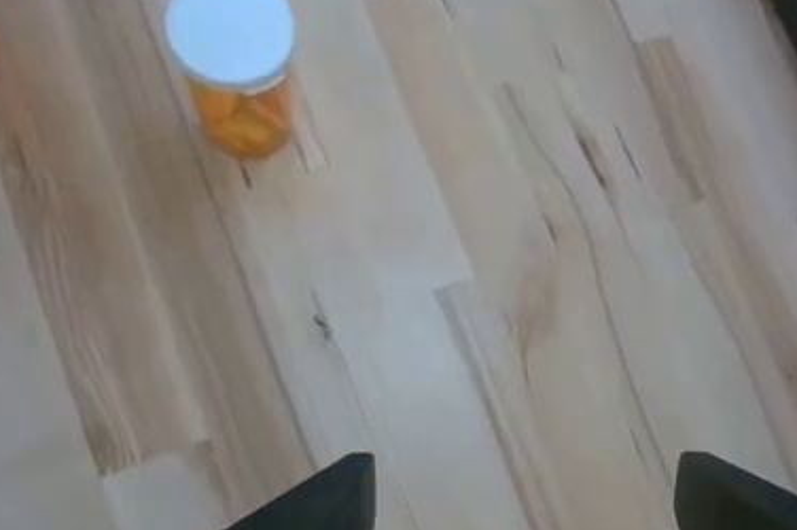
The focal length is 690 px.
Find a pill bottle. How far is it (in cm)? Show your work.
Position in the image: (232, 20)
Edges: (183, 66), (287, 66)
Apparent size = 287 - 183 = 104 px
True size ≈ 3.5 cm
Depth = focal length * true size / apparent size = 690 * 3.5 / 104 = 23.2 cm
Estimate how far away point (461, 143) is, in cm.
32.7
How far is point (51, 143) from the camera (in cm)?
28.7
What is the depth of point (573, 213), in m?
0.333
